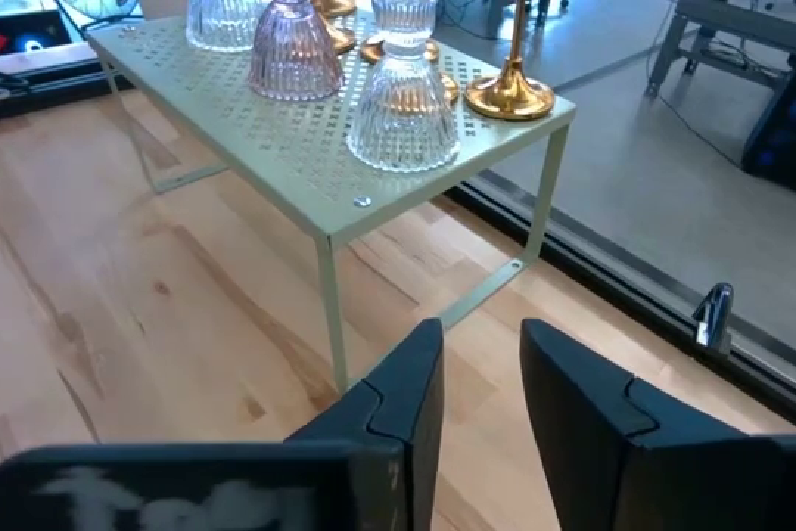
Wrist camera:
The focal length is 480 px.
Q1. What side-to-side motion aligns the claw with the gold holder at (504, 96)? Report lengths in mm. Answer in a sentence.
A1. Taken left-right from the claw, the gold holder at (504, 96) is located 29 millimeters to the right.

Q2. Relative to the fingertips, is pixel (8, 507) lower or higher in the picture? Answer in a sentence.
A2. Pixel (8, 507) is lower in the picture.

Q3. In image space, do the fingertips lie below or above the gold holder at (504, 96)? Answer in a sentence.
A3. In the picture, the fingertips are below the gold holder at (504, 96).

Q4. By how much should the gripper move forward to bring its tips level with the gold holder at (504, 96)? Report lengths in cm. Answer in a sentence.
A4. Along the gripper's pointing direction, the gold holder at (504, 96) lies ahead of the fingertips by 25.5 centimeters.

